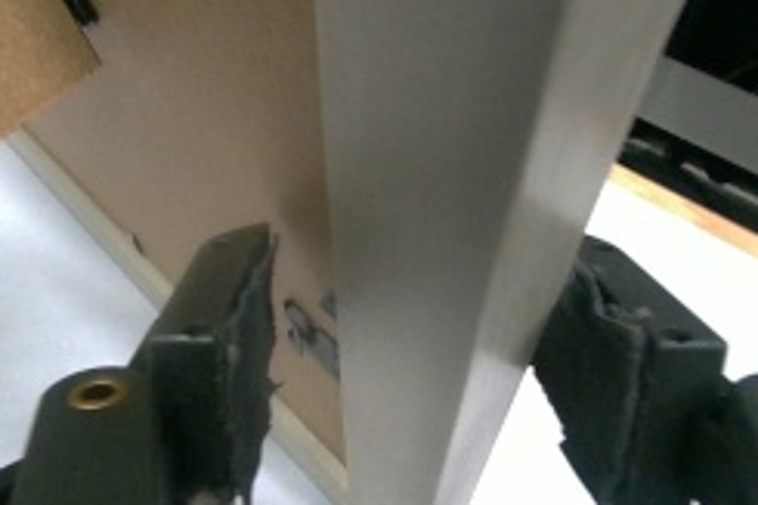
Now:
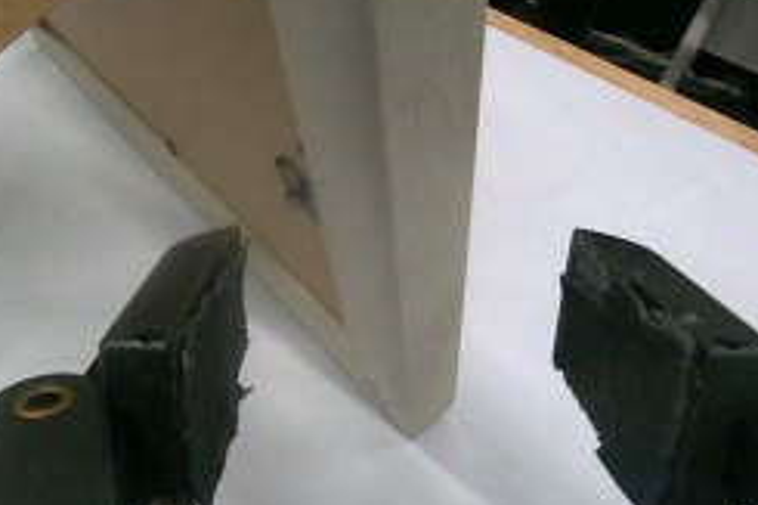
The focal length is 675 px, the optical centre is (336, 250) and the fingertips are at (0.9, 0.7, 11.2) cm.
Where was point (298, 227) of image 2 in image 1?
[305, 372]
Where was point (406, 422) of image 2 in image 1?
out of view
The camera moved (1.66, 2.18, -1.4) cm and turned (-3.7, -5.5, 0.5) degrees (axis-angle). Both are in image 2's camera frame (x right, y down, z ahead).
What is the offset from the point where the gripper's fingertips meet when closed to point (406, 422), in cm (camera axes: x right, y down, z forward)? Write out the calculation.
Same point in image 1: out of view, so can't triangulate
Depth ≈ 18.2 cm
Right of the camera = (x − centre x) × depth / focal length = (406 − 336) × 18.2 / 675 = 1.9 cm
Down from the camera = (y − centre y) × depth / focal length = (422 − 250) × 18.2 / 675 = 4.6 cm
Offset = (right, down, depth) − fingertips = (1.9, 4.6, 18.2) − (0.9, 0.7, 11.2) = (1.0, 3.9, 7.0) cm
Between the fingers? no
